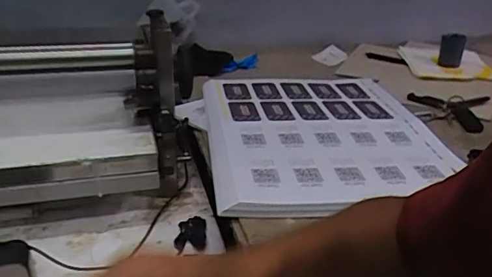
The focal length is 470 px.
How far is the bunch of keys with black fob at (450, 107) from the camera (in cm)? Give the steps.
Opposite edges: (407, 95), (489, 99)
Real size ≈ 14.9 cm
Size in pixels = √((489 - 407)² + (99 - 95)²) = 82 px
Depth = focal length × real size / size in pixels = 470 × 14.9 / 82 = 85.4 cm
